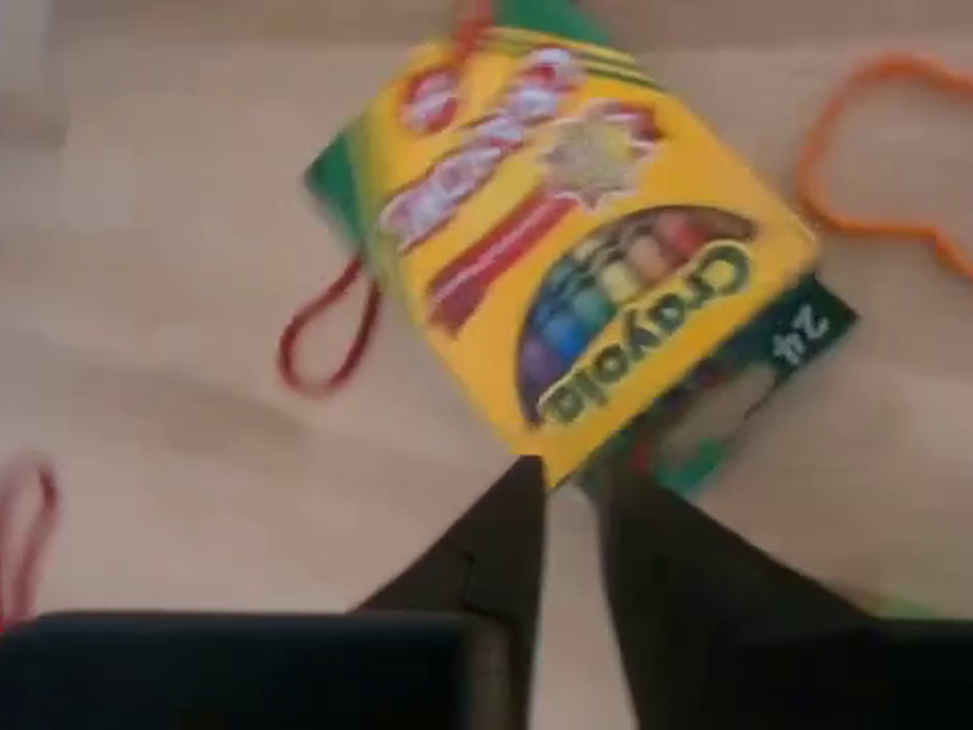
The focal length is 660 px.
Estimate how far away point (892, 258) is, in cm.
13.8
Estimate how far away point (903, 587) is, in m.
0.132
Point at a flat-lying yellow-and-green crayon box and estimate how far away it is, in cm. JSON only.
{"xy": [584, 246], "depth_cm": 12.7}
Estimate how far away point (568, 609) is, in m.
0.158
